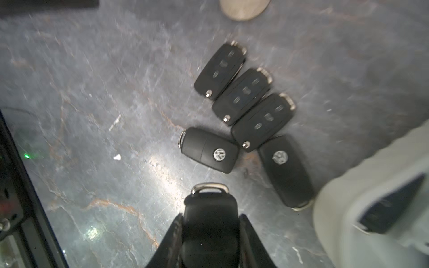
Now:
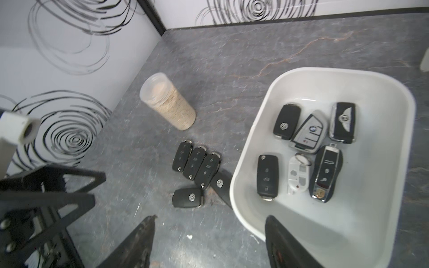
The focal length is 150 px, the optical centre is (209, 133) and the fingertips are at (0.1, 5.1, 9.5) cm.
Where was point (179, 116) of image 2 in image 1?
out of view
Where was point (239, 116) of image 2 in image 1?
[364, 44]
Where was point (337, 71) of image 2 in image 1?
out of view
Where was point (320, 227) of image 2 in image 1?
out of view
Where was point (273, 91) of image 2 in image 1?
out of view
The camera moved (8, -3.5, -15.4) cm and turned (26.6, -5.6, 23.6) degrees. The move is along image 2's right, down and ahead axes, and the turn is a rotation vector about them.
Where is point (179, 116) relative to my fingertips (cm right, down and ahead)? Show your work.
Same point in image 1: out of view, so can't triangulate
Depth ≈ 33.4 cm
Right of the camera ≈ -6.6 cm
Down from the camera ≈ -3.6 cm
Offset = (right, down, depth) - fingertips = (-6.6, -3.6, 33.4) - (0.1, 5.1, 9.5) = (-6.7, -8.7, 23.9) cm
Between the fingers? no
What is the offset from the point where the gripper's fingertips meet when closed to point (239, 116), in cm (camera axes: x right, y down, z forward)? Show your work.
Same point in image 1: (364, 44)
Lens distortion: small
Without the rotation = (364, 44) rotated by (-26.6, 5.6, -23.6) degrees = (327, 70)
Parallax in x = 327 - 239 = 88 px
Pixels from centre = 327 - 209 = 118 px
Depth = (focal length · move right - pixels from centre · move ahead) / parallax = (150 · 8 - 118 · (-15.4)) / 88 = (1200 - (-1817.2)) / 88 = 3017.2 / 88 = 34.3 cm
Right of the camera ≈ 6.7 cm
Down from the camera ≈ -3.6 cm
Offset = (right, down, depth) - fingertips = (6.7, -3.6, 34.3) - (0.1, 5.1, 9.5) = (6.6, -8.7, 24.8) cm
Between the fingers? no
